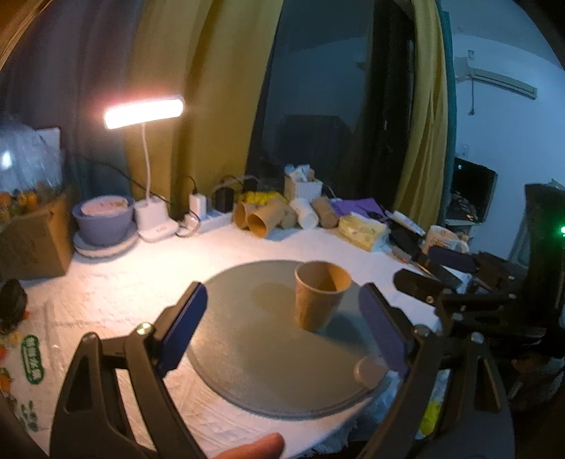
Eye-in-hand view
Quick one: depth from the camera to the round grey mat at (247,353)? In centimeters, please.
23.7 centimeters
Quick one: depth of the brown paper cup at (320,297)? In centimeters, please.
24.4 centimeters
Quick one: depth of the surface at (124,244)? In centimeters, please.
38.1 centimeters
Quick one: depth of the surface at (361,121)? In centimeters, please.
108.4 centimeters
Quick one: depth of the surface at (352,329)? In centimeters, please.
29.3 centimeters
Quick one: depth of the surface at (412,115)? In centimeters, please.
96.9 centimeters
